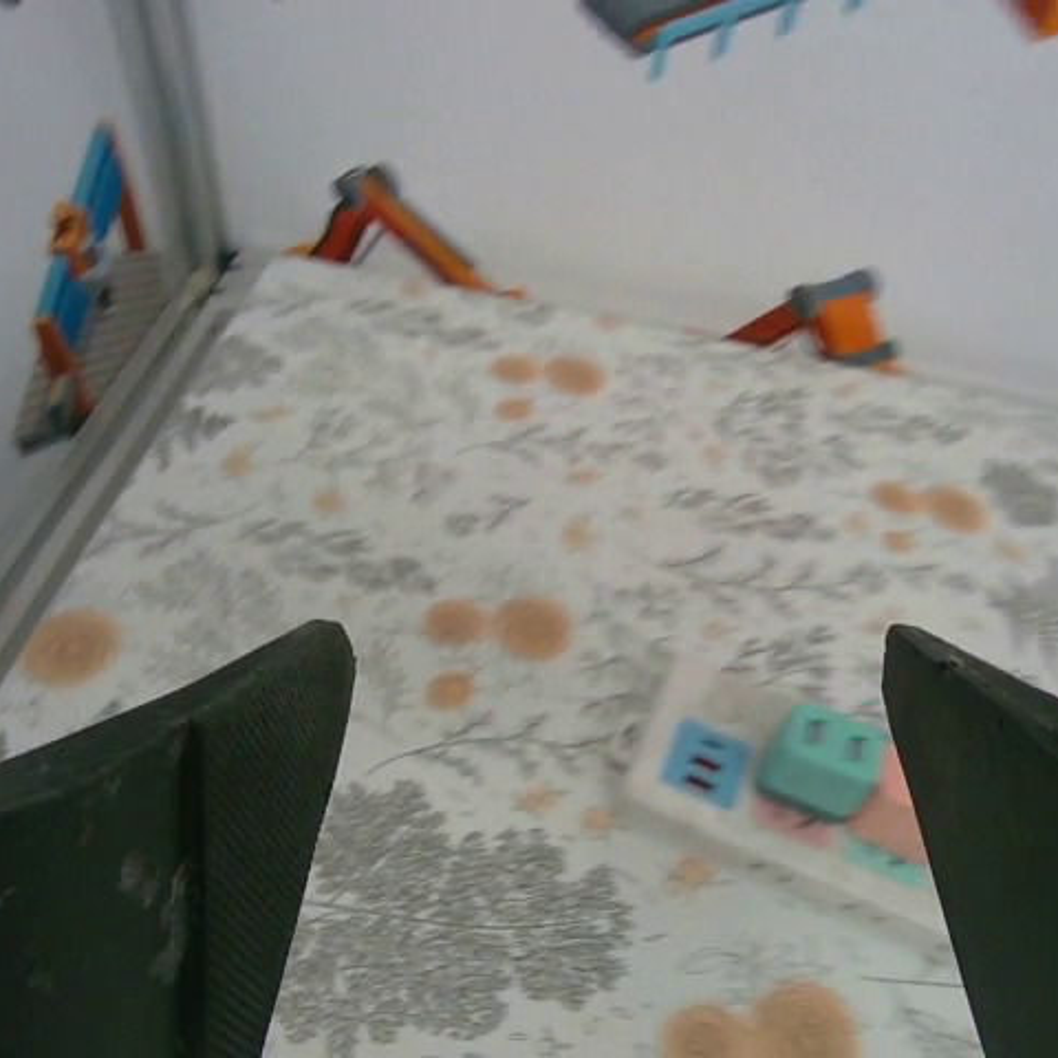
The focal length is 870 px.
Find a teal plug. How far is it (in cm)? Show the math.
Pixel: (821, 757)
Edge pixels: (772, 736), (873, 787)
Size in the image = sqrt((873 - 772)^2 + (787 - 736)^2) = 113 px
Actual size ≈ 4.4 cm
Depth = focal length * actual size / size in the image = 870 * 4.4 / 113 = 33.9 cm
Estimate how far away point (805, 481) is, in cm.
55.5
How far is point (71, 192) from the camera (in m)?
0.490
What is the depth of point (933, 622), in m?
0.498
